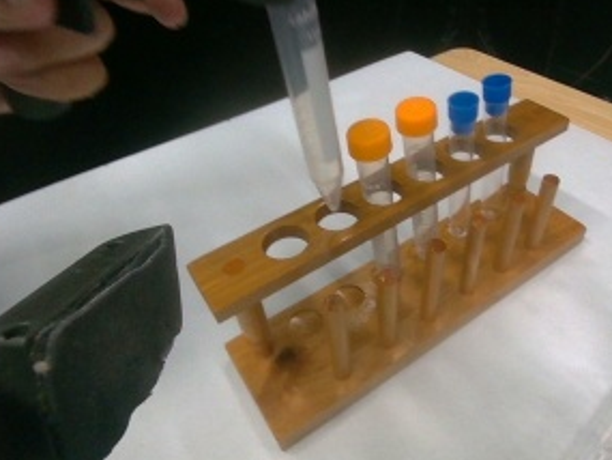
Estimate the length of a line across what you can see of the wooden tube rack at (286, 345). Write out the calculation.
Actual size ≈ 20.4 cm
Edges: (231, 357), (548, 199)
Size in pixels = √((548 - 231)² + (357 - 199)²) = 354 px
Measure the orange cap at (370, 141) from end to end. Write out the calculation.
Actual size ≈ 2.0 cm
Edges: (370, 119), (370, 160)
Size in pixels = 160 - 119 = 41 px
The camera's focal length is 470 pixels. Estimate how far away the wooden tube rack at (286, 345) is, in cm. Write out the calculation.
Depth = focal length · actual size / size in pixels = 470 · 20.4 / 354 = 27.1 cm
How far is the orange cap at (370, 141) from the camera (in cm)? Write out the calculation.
Depth = focal length · actual size / size in pixels = 470 · 2.0 / 41 = 22.9 cm
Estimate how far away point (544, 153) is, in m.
0.410
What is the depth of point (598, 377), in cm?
25.4
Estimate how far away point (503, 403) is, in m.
0.246
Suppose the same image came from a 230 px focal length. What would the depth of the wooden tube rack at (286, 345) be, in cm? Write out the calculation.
Depth = focal length · actual size / size in pixels = 230 · 20.4 / 354 = 13.3 cm
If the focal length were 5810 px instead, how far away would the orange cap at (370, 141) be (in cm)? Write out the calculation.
Depth = focal length · actual size / size in pixels = 5810 · 2.0 / 41 = 283.4 cm
